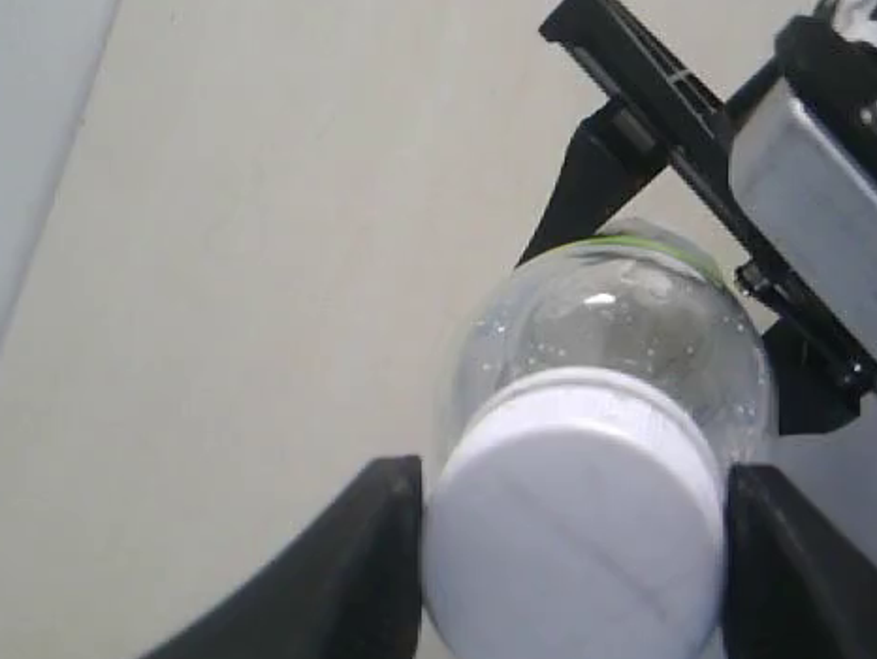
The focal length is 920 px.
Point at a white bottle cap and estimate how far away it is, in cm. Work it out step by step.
Position in the image: (586, 458)
Endpoints: (424, 539), (723, 539)
Apparent size = 723 - 424 = 299 px
True size ≈ 3.4 cm
Distance = focal length * true size / apparent size = 920 * 3.4 / 299 = 10.5 cm
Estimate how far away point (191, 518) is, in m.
0.385
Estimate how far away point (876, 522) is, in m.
0.315
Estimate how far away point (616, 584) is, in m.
0.086
